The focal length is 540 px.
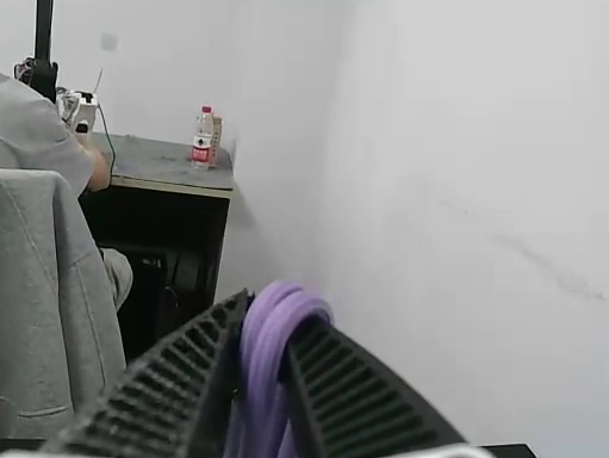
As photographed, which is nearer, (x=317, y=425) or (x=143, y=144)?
(x=317, y=425)

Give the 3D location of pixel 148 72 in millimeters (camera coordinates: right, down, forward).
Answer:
(-595, -598, 2035)

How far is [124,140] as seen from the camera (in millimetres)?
2101

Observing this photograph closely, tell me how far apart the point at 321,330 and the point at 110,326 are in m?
0.796

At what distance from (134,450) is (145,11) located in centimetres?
212.3

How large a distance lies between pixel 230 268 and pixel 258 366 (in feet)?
6.467

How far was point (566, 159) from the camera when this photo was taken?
676 mm

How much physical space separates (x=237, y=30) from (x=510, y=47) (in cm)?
143.3

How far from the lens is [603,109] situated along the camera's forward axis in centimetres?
62.1

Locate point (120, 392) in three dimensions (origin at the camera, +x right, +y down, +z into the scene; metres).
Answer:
(-0.032, 0.028, 0.095)

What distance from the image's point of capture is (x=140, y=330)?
77.59 inches

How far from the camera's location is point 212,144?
6.561 feet

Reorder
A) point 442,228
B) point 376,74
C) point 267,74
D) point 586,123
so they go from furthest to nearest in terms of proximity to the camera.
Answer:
1. point 267,74
2. point 376,74
3. point 442,228
4. point 586,123

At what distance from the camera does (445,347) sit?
3.099 feet

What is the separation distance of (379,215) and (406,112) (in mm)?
253

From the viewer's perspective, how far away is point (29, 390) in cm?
75.2

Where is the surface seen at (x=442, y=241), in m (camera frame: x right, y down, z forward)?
(0.249, 0.022, 0.978)

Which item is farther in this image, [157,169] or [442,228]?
[157,169]

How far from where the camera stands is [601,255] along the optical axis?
61.0 cm

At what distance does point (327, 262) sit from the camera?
1.701 metres

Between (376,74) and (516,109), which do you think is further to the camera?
(376,74)

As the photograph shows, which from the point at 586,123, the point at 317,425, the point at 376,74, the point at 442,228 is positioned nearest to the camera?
the point at 317,425

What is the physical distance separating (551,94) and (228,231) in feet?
4.782
